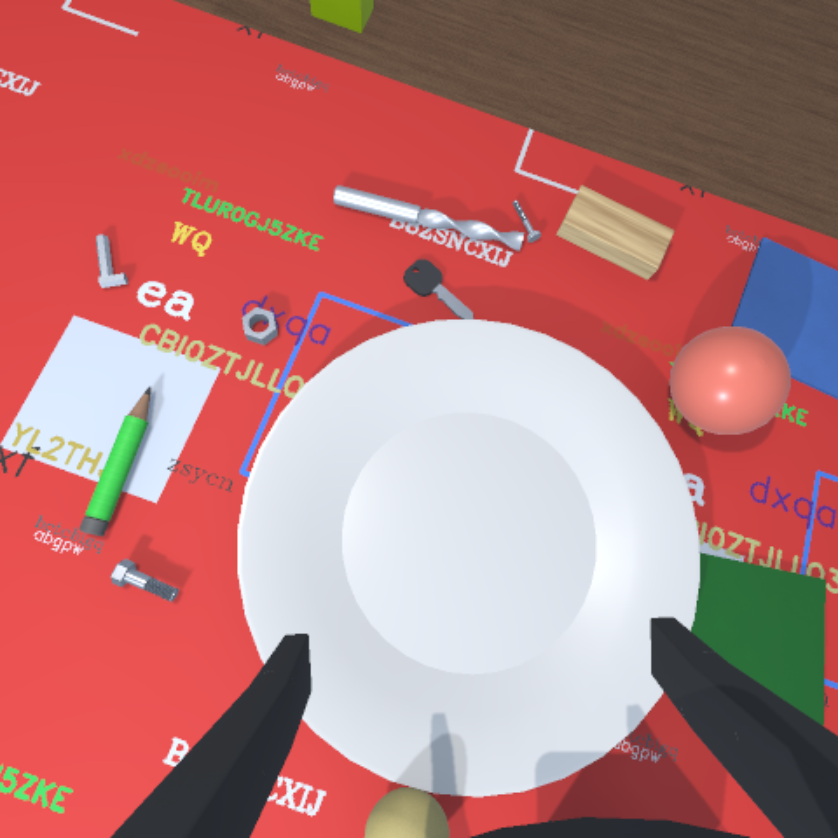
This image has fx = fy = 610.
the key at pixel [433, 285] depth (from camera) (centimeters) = 40.5
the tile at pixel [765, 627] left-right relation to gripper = right
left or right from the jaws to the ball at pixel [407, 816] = left
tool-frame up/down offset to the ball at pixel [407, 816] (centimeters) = 15.0 down
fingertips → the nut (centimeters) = 29.9
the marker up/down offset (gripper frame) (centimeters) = 0.7 up
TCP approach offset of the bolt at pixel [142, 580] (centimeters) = 19.2
